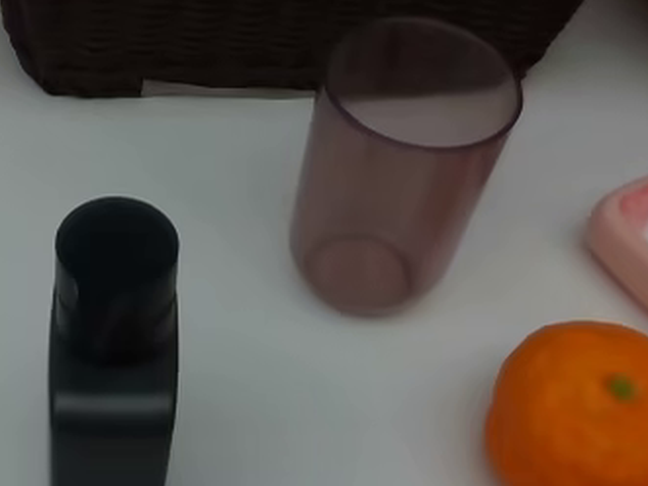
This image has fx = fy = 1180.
Input: If a detector's box slid from the cup at (406, 165) onto the pump bottle at (112, 387) by mistake, did it slide left or right?
Output: left
Input: Which way, right or left, should the view swing so the shot moves off the cup at (406, 165) and onto the pump bottle at (112, 387)?
Output: left
Input: Rejecting the object shown higher in the frame, which of the pump bottle at (112, 387) or the cup at (406, 165) would be chosen?
Output: the pump bottle
